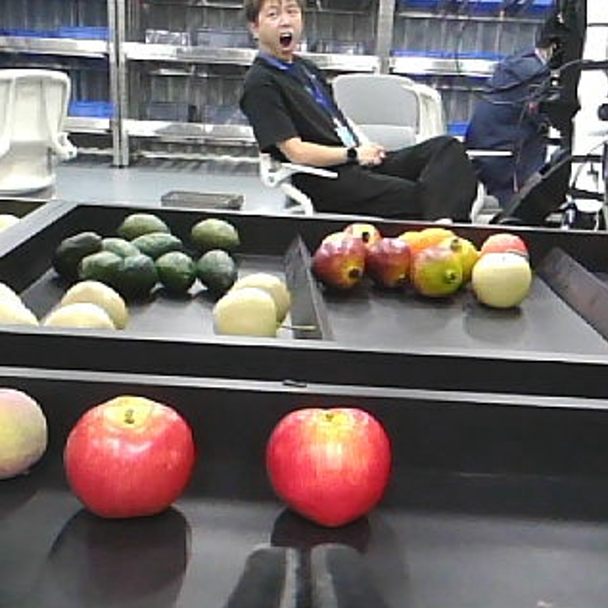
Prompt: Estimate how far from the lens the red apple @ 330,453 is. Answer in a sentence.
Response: In camera coordinates, the red apple @ 330,453 has a depth of 71.0 cm.

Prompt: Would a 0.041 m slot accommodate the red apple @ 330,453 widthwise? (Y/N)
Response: N.

